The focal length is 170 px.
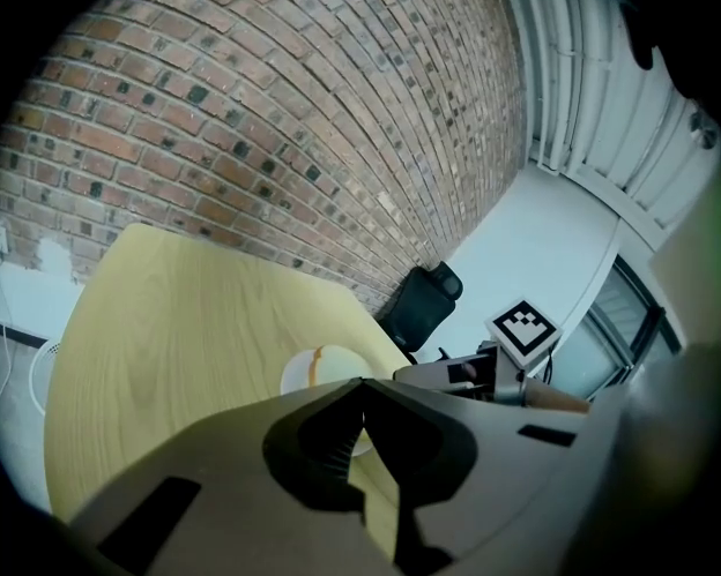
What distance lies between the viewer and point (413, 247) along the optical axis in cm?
104.9

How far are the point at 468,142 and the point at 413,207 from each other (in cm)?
49.7

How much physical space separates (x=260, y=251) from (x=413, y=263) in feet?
3.126

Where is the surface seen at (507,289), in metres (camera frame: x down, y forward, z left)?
(0.005, 1.149, -1.176)

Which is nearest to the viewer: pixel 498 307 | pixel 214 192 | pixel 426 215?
pixel 214 192

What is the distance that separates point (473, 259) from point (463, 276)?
177mm

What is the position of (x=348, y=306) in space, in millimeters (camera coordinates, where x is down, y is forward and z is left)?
(56, 520, 37)

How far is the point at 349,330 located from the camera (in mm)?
408

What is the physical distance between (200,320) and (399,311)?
3.741 ft

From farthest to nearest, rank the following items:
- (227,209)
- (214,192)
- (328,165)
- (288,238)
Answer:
(288,238), (328,165), (227,209), (214,192)

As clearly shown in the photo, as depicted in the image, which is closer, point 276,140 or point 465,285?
point 276,140

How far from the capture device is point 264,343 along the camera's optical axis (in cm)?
22.1

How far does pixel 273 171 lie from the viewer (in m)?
0.415

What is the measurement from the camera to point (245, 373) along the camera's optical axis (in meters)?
0.167

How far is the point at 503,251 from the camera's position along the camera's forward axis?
3.986 feet

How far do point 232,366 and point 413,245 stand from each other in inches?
41.31

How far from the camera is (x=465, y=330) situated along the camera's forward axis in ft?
4.189

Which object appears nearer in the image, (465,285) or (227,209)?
(227,209)

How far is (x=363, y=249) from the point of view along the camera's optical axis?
2.728 feet

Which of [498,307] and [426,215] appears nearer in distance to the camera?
[426,215]

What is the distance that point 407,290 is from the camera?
1192mm

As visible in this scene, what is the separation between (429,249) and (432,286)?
0.270 metres

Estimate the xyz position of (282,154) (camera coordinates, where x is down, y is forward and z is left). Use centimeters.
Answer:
(-37.5, 39.6, 21.8)
